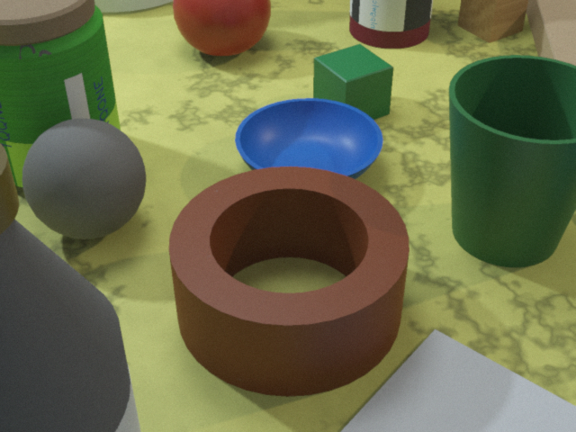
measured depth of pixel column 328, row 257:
0.445 m
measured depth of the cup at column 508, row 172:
0.398 m
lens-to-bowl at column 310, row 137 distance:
0.534 m
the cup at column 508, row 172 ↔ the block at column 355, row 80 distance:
0.160 m
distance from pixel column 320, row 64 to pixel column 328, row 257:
0.159 m
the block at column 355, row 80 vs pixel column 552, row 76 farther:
the block at column 355, row 80
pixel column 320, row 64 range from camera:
0.545 m
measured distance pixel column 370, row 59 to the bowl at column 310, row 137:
0.068 m
